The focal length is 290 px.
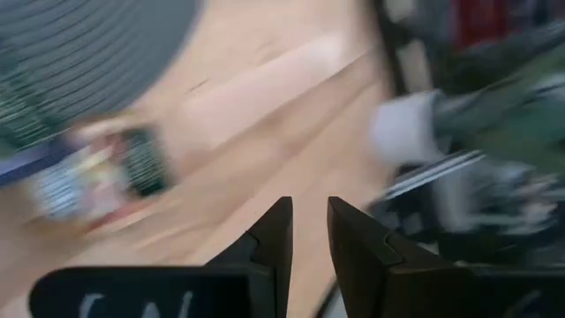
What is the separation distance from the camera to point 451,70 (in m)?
0.410

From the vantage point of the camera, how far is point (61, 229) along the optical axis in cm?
14.5

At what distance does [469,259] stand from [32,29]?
0.685m

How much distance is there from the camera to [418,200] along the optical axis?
1.764ft

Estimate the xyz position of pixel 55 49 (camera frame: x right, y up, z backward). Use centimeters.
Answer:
(-11.9, 5.8, -14.6)

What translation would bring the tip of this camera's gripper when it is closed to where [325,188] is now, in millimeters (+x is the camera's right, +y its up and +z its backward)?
(35, -11, -211)

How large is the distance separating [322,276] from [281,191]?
11.3 cm

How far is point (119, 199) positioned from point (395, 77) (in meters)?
0.437

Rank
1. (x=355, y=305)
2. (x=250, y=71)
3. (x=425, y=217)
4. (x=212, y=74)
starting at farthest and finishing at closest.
(x=425, y=217) → (x=250, y=71) → (x=212, y=74) → (x=355, y=305)

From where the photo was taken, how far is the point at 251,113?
24.6 cm

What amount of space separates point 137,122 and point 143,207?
52 mm

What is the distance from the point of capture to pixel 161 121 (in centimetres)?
18.7

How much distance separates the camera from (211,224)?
21.0cm

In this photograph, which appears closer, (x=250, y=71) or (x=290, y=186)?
(x=250, y=71)

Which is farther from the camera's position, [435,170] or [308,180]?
[435,170]

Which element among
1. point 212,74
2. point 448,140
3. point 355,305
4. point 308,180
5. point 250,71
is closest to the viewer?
point 355,305

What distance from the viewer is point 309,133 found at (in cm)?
30.4

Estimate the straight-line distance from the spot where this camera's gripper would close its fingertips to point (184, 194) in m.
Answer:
0.117

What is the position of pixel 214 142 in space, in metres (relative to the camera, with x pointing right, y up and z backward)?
(-0.053, 0.014, -0.216)

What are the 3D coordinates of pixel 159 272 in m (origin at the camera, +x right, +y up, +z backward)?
(-0.016, -0.014, -0.036)

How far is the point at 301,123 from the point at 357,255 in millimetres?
232

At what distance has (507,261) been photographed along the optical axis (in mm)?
503

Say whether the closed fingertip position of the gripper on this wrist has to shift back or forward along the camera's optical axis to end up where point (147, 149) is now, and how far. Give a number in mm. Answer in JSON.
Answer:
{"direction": "forward", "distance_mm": 66}

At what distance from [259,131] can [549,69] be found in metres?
0.310

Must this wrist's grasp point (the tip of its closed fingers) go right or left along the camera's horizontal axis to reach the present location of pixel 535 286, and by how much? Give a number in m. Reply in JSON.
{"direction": "right", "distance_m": 0.020}

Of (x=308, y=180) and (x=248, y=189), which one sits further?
(x=308, y=180)

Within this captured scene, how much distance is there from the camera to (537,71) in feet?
1.002
